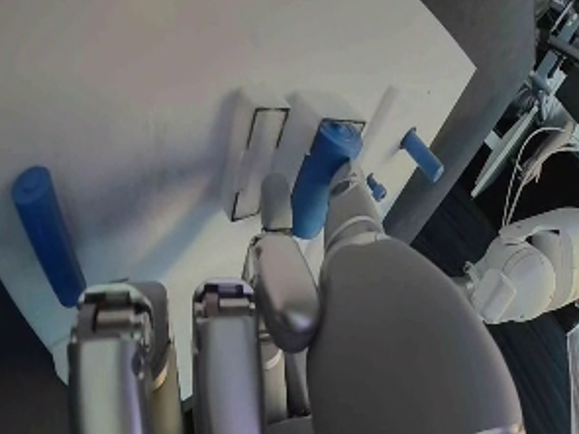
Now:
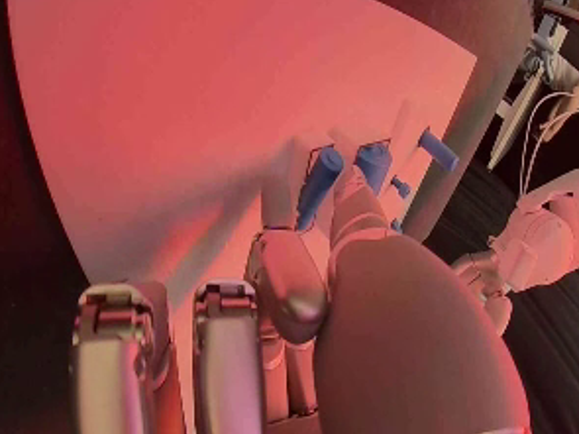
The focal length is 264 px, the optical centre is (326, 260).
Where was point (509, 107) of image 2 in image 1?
[498, 139]
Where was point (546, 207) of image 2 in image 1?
[529, 241]
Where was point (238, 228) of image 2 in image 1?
[167, 192]
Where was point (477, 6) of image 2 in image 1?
[484, 11]
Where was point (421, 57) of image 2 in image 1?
[415, 42]
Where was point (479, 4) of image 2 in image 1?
[486, 10]
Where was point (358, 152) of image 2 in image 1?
[320, 126]
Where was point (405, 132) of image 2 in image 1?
[386, 124]
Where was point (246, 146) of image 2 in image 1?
[179, 86]
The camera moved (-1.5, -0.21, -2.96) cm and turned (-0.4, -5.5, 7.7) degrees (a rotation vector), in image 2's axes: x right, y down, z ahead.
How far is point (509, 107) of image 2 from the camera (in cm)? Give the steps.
In image 1: (498, 139)
Lens distortion: too large to triangulate
Estimated depth ≈ 122.5 cm
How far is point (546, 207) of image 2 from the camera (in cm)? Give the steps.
In image 1: (529, 241)
Lens distortion: too large to triangulate
Estimated depth ≈ 30.9 cm
